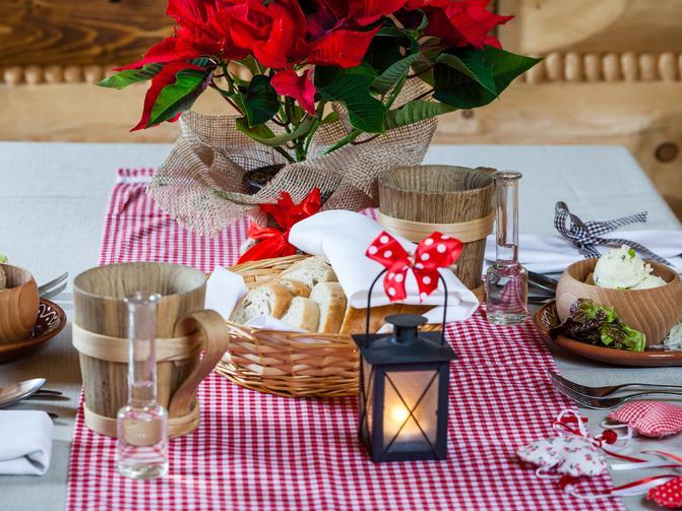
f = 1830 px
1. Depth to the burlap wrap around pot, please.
2.04 m
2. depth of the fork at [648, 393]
1.64 m
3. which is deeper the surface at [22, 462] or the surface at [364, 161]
The surface at [364, 161]
